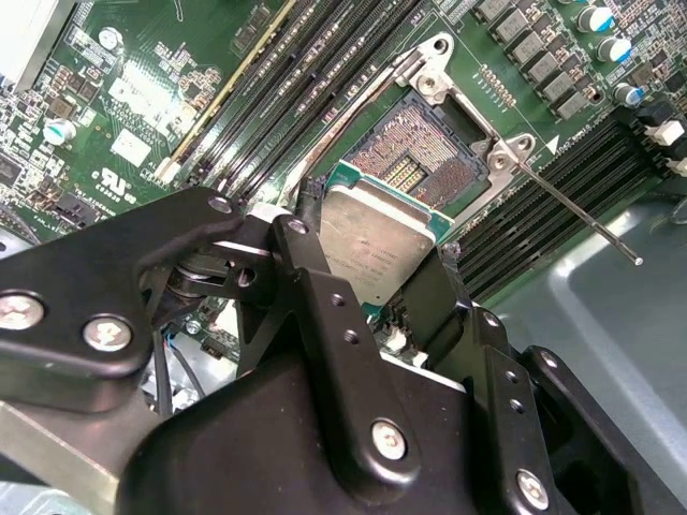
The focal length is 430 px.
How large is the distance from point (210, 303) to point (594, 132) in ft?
0.64

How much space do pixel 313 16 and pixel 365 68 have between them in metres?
0.03

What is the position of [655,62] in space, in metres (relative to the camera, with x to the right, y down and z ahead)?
(0.123, -0.075, 0.165)

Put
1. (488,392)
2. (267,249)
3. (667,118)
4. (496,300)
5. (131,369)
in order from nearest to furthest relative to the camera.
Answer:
(131,369)
(488,392)
(267,249)
(667,118)
(496,300)

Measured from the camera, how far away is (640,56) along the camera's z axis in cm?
16.4

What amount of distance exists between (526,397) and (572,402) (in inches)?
0.75

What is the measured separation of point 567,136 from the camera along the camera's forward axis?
0.592 ft

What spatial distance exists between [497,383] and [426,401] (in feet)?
0.06

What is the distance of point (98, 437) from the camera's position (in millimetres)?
58

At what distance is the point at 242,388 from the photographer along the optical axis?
0.223ft

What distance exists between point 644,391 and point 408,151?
127 mm

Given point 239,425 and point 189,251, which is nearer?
point 239,425

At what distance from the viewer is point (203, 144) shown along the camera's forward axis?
177 millimetres

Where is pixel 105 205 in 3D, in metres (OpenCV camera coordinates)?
(-0.107, -0.022, 0.192)

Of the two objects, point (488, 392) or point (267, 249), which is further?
point (267, 249)

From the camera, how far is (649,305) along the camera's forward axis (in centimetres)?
17.0

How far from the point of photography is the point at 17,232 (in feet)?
0.65

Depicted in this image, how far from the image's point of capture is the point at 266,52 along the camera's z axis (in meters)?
0.16

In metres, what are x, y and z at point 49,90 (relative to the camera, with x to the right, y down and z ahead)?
(-0.115, -0.064, 0.165)

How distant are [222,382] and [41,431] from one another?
0.745 feet

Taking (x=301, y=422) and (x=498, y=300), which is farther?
(x=498, y=300)

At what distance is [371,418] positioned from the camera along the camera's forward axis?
0.216 ft

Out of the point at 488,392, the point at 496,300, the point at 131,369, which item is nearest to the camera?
the point at 131,369
